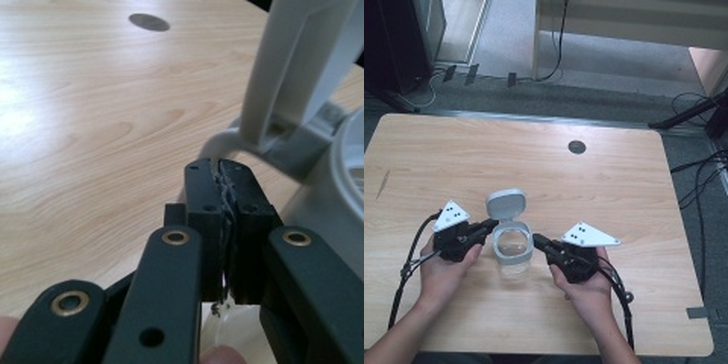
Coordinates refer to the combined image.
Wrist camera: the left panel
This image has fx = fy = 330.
What distance is pixel <73, 322> from the camera at?
Options: 0.06 m | 0.12 m | 0.24 m
0.06 m

What distance is pixel <6, 175> from the camera at?
Options: 0.26 m | 0.18 m
0.18 m

What distance is pixel <304, 284> from the camera at?
Options: 0.06 m | 0.24 m | 0.12 m | 0.48 m
0.06 m

What distance is pixel <99, 283> from the camera at?
Options: 0.45 m | 0.26 m | 0.15 m | 0.09 m
0.15 m

What distance is pixel <82, 64> from the camera at?
Options: 0.16 m | 0.28 m
0.28 m

What distance is pixel <287, 332> from the camera at?
Options: 0.02 m | 0.04 m | 0.07 m
0.07 m

depth of pixel <335, 267>
Options: 0.01 m | 0.06 m | 0.02 m | 0.03 m
0.06 m

Checking: how far is pixel <304, 284> from pixel <99, 283>?
Options: 0.07 m | 0.28 m | 0.11 m | 0.18 m
0.11 m

